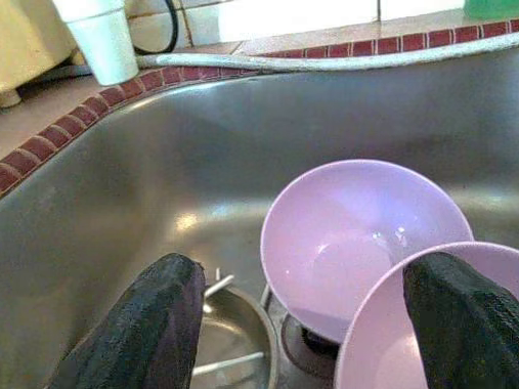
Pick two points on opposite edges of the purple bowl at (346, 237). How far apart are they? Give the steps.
Actual span ≈ 13.9 cm
Endpoints: (275, 294), (424, 177)
Apparent span = √((424 − 275)² + (294 − 177)²) = 189 px
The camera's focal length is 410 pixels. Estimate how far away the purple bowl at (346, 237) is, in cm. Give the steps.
Depth = focal length × actual span ÷ apparent span = 410 × 13.9 ÷ 189 = 30.2 cm
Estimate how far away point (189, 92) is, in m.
0.365
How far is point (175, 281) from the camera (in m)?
0.082
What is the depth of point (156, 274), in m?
0.084
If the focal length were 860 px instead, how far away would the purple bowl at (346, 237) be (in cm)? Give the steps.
Depth = focal length × actual span ÷ apparent span = 860 × 13.9 ÷ 189 = 63.2 cm
